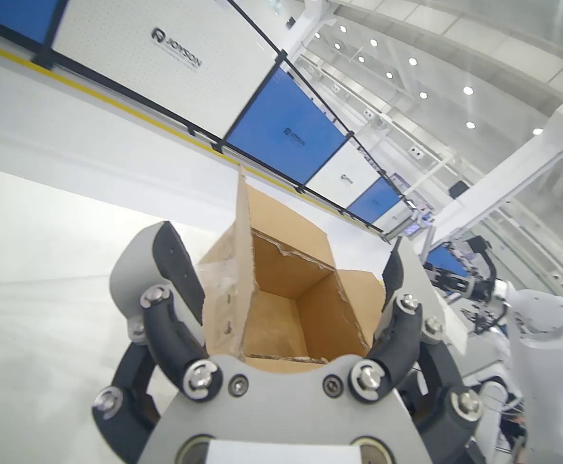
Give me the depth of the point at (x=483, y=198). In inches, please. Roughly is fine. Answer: ~221 inches
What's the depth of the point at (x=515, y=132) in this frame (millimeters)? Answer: ~5849 millimeters
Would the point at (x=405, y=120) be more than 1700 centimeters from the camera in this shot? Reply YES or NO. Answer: NO
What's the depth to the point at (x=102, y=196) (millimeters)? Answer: ~1148 millimeters
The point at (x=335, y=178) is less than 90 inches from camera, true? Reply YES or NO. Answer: NO
